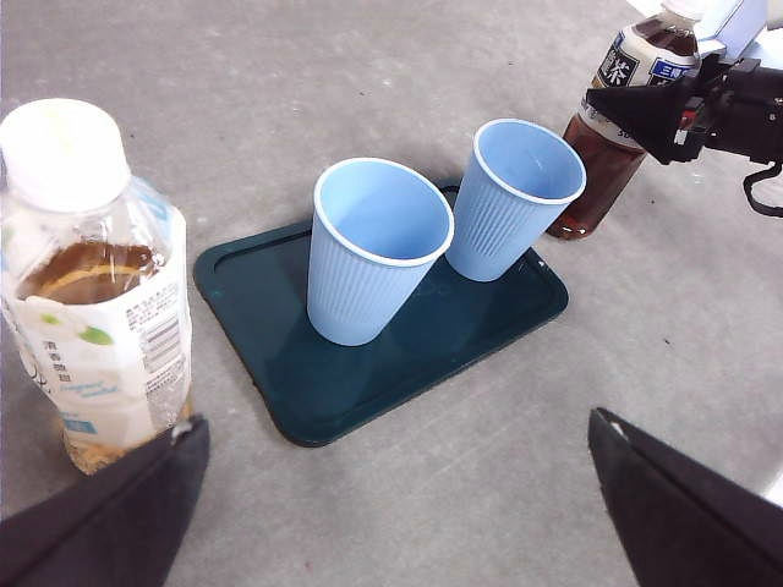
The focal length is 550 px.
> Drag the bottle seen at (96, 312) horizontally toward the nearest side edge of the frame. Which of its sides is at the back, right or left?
right
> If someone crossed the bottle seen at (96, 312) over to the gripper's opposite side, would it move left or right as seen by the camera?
right
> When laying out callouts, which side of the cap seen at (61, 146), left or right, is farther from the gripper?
left
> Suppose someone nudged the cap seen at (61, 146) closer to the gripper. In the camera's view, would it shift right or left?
right
